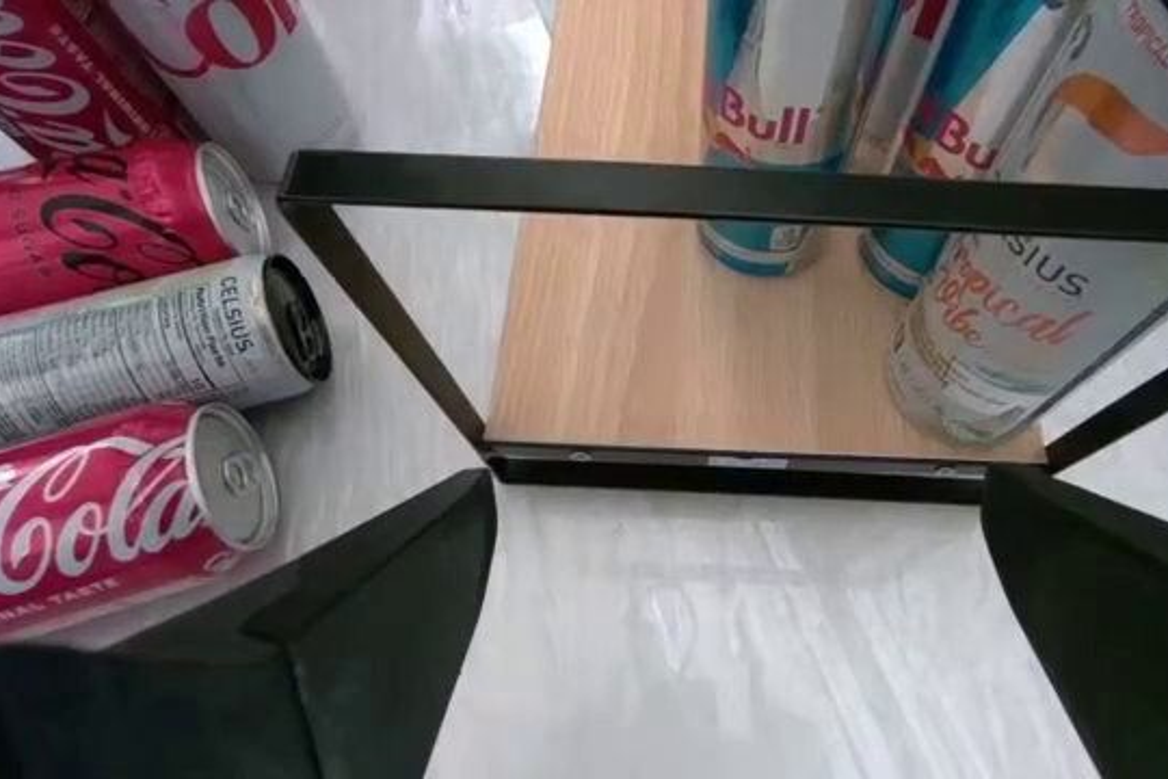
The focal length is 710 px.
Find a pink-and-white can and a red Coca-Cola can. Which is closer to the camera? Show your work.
Pink-and-white can: at (232, 50), depth ≈ 27.6 cm
Red Coca-Cola can: at (130, 498), depth ≈ 21.7 cm
Compare the depths: 21.7 < 27.6
Closer to the camera: red Coca-Cola can
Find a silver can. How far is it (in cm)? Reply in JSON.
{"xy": [208, 334], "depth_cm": 25.3}
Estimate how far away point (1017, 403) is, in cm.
20.4
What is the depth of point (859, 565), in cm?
27.3
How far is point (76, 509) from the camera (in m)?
0.214
